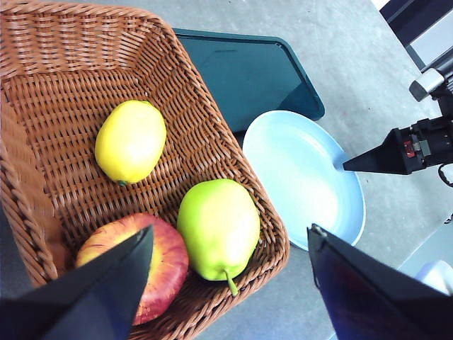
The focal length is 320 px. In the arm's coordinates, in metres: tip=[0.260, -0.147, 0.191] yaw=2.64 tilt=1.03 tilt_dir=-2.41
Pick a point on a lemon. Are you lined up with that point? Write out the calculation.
Lemon: at (129, 140)
Going straight down, the gripper lands at: (125, 318)
Gap right in the image ≈ -0.033 m
Gap up in the image ≈ 0.121 m
Image right, in the arm's axes = (cos(yaw), sin(yaw)) = (cos(2.64), sin(2.64)) = (-0.877, 0.481)
Image up, in the arm's axes = (-sin(yaw), cos(yaw)) = (-0.481, -0.877)
Move = gap right * image right + gap up * image up = -0.033 * (-0.877, 0.481) + 0.121 * (-0.481, -0.877) = (-0.029, -0.122) m
Target = tip + move = (0.260, -0.147) + (-0.029, -0.122) = (0.231, -0.269) m
Distance to move = sqrt((-0.029)^2 + (-0.122)^2) = 0.125 m
Lined up (within 0.02 m)? 0.125 >= 0.02, so no
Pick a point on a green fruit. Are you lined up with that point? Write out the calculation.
Green fruit: at (219, 227)
Going straight down, the gripper lands at: (125, 318)
Gap right in the image ≈ 0.042 m
Gap up in the image ≈ 0.055 m
Image right, in the arm's axes = (cos(yaw), sin(yaw)) = (cos(2.64), sin(2.64)) = (-0.877, 0.481)
Image up, in the arm's axes = (-sin(yaw), cos(yaw)) = (-0.481, -0.877)
Move = gap right * image right + gap up * image up = 0.042 * (-0.877, 0.481) + 0.055 * (-0.481, -0.877) = (-0.063, -0.028) m
Target = tip + move = (0.260, -0.147) + (-0.063, -0.028) = (0.197, -0.175) m
Distance to move = sqrt((-0.063)^2 + (-0.028)^2) = 0.069 m
Lined up (within 0.02 m)? 0.069 >= 0.02, so no
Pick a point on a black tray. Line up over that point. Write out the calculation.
Black tray: at (241, 71)
Going straight down, the gripper lands at: (125, 318)
Gap right in the image ≈ 0.103 m
Gap up in the image ≈ 0.337 m
Image right, in the arm's axes = (cos(yaw), sin(yaw)) = (cos(2.64), sin(2.64)) = (-0.877, 0.481)
Image up, in the arm's axes = (-sin(yaw), cos(yaw)) = (-0.481, -0.877)
Move = gap right * image right + gap up * image up = 0.103 * (-0.877, 0.481) + 0.337 * (-0.481, -0.877) = (-0.252, -0.246) m
Target = tip + move = (0.260, -0.147) + (-0.252, -0.246) = (0.008, -0.393) m
Distance to move = sqrt((-0.252)^2 + (-0.246)^2) = 0.352 m
Already lined up (within 0.02 m)? 0.352 >= 0.02, so no
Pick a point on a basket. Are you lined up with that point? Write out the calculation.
Basket: at (42, 85)
Going straight down, the gripper lands at: (125, 318)
Gap right in the image ≈ -0.114 m
Gap up in the image ≈ 0.189 m
Image right, in the arm's axes = (cos(yaw), sin(yaw)) = (cos(2.64), sin(2.64)) = (-0.877, 0.481)
Image up, in the arm's axes = (-sin(yaw), cos(yaw)) = (-0.481, -0.877)
Move = gap right * image right + gap up * image up = -0.114 * (-0.877, 0.481) + 0.189 * (-0.481, -0.877) = (0.009, -0.221) m
Target = tip + move = (0.260, -0.147) + (0.009, -0.221) = (0.269, -0.368) m
Distance to move = sqrt(0.009^2 + (-0.221)^2) = 0.221 m
Lined up (within 0.02 m)? 0.221 >= 0.02, so no
